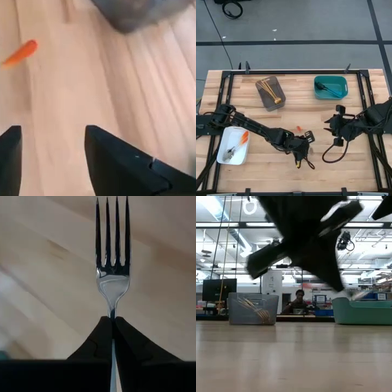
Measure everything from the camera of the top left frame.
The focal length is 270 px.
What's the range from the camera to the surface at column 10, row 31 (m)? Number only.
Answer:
0.359
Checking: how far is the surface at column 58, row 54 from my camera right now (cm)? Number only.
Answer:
37.4
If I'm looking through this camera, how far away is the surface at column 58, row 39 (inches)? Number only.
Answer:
15.1
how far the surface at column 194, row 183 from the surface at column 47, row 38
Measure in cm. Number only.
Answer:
33.8
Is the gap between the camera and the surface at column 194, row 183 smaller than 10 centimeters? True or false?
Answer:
true
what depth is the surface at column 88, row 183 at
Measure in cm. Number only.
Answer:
31.9
